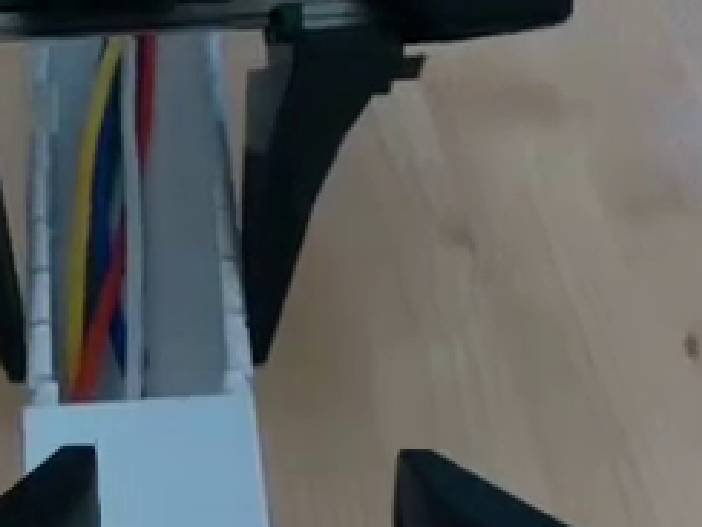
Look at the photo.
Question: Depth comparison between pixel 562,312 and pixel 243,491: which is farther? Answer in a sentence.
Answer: It would be pixel 562,312.

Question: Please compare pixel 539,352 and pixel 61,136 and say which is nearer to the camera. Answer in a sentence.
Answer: Pixel 61,136 is closer.

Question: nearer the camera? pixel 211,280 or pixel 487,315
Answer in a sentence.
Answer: I'd say pixel 211,280.

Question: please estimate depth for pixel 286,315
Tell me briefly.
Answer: Somewhere near 0.270 meters.

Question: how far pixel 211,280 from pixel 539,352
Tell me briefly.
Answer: Somewhere around 0.103 meters.

